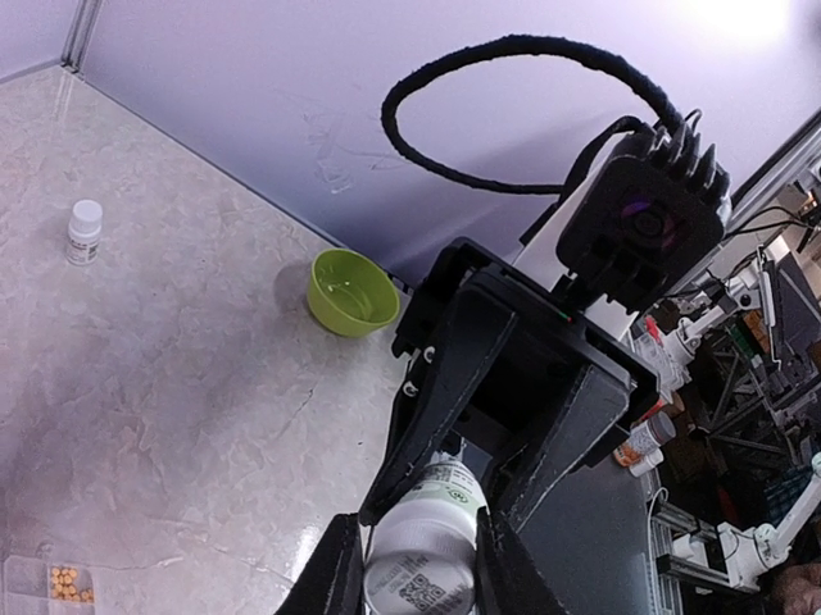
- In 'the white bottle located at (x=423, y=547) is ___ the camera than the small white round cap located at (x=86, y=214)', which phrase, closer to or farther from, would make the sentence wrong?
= farther from
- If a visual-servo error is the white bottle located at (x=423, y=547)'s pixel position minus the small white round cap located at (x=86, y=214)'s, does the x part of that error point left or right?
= right
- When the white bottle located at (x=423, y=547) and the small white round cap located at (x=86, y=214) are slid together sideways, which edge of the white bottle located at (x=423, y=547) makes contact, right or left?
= left
